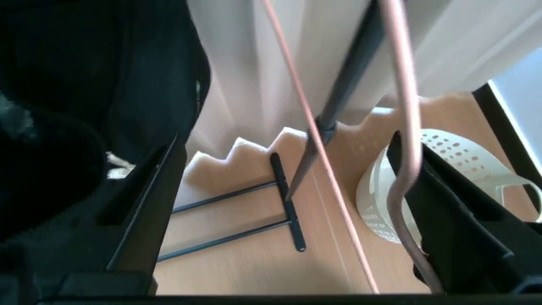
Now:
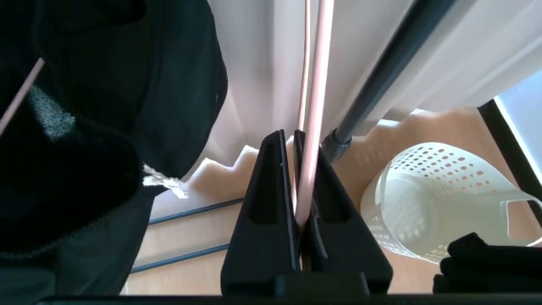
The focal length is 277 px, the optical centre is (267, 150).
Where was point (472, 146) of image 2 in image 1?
[466, 132]
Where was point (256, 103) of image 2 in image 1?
[244, 93]
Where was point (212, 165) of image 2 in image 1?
[205, 158]
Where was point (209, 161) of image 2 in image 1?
[201, 154]
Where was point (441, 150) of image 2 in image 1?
[435, 136]
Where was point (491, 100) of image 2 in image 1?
[485, 84]
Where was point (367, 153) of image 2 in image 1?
[361, 143]
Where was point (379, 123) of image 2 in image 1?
[373, 111]
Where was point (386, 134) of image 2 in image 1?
[380, 122]
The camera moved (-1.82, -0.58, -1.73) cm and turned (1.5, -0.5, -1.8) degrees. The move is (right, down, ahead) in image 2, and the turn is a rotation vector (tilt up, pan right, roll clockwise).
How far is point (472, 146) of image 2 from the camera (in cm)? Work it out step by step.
Same point in image 1: (466, 132)
Lens distortion: small
Corrected for the turn = (466, 132) rotated by (-1.5, 0.5, 1.8) degrees = (470, 146)
Disparity in x = 470 − 472 = -2 px, too small to triangulate
Depth by eye ≈ 117.4 cm
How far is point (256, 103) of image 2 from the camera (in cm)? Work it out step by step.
Same point in image 1: (244, 93)
Lens distortion: small
Corrected for the turn = (244, 93) rotated by (-1.5, 0.5, 1.8) degrees = (248, 100)
Disparity in x = 248 − 256 = -8 px, too small to triangulate
Depth by eye ≈ 72.6 cm
